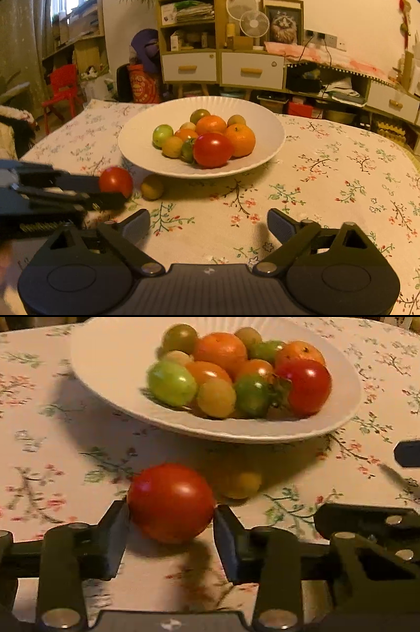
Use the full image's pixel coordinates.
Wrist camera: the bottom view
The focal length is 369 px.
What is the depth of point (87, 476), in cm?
20.2
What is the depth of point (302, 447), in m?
0.227
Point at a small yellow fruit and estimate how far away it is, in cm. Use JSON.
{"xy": [239, 482], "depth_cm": 18.6}
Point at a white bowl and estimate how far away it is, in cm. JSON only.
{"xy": [102, 366], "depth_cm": 24.4}
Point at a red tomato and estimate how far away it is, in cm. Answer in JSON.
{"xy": [170, 503], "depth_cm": 14.0}
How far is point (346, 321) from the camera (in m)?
0.443
